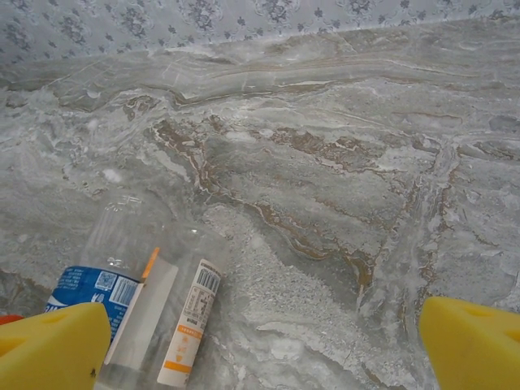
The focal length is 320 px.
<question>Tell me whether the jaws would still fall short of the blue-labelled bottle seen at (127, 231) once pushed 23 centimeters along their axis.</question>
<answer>No</answer>
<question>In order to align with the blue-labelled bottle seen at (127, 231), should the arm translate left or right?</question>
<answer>The side of the gripper that the blue-labelled bottle seen at (127, 231) is on is the left.</answer>
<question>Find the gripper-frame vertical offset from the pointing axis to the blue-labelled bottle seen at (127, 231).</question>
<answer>The up/down offset of the blue-labelled bottle seen at (127, 231) from the tool axis, in gripper coordinates, is 7.1 centimeters down.</answer>
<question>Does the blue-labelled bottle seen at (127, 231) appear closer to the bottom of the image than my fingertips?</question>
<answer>No.</answer>
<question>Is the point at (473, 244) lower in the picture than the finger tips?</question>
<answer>No.</answer>
